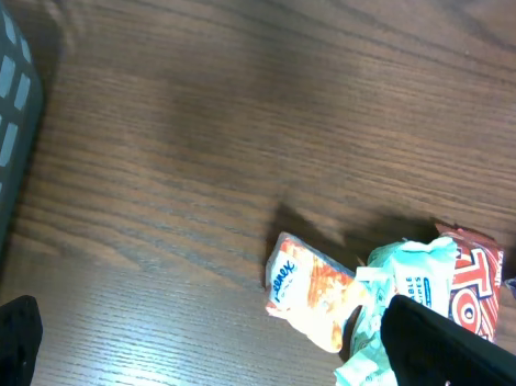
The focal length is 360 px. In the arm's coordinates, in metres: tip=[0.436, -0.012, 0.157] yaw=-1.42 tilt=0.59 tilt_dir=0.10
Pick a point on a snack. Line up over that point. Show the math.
Snack: at (315, 293)
Where the gripper would land: (200, 266)
Error right in the image ≈ 0.070 m
Error up in the image ≈ -0.013 m
Image right, in the arm's axes = (cos(yaw), sin(yaw)) = (cos(-1.42), sin(-1.42)) = (0.150, -0.989)
Image up, in the arm's axes = (-sin(yaw), cos(yaw)) = (0.989, 0.150)
Move = error right × image right + error up × image up = 0.070 × (0.150, -0.989) + (-0.013) × (0.989, 0.150) = (-0.002, -0.071) m
Target = tip + move = (0.436, -0.012) + (-0.002, -0.071) = (0.434, -0.083) m
Distance to move = √((-0.002)² + (-0.071)²) = 0.071 m
Already lined up (within 0.02 m)? 0.071 ≥ 0.02, so no
